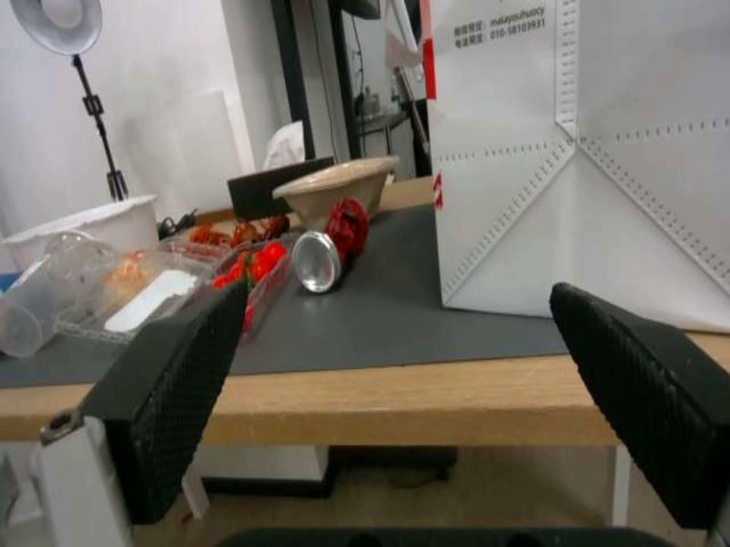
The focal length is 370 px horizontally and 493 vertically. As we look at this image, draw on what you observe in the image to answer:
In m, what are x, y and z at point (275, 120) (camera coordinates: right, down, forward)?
(-0.234, -0.309, 0.974)

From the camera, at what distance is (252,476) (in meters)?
1.198

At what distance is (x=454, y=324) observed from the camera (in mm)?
265

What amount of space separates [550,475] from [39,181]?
62.70 inches

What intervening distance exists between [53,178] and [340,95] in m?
0.898

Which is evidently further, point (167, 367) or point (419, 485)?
point (419, 485)

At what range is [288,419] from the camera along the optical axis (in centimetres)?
23.1

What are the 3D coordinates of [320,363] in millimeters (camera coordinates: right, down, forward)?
(-31, 47, 265)

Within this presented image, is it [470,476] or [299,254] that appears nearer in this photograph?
[299,254]

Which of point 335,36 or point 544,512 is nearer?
point 544,512

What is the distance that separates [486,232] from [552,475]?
1.012 m

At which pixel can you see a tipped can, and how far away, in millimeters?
(323,254), 367 millimeters

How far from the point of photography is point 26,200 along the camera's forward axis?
42.36 inches

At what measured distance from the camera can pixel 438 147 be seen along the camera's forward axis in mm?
263

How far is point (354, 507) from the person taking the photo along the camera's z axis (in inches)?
43.11

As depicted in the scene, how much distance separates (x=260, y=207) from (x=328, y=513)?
0.721 meters

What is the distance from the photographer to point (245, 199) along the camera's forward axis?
803 mm

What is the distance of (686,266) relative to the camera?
0.206 m
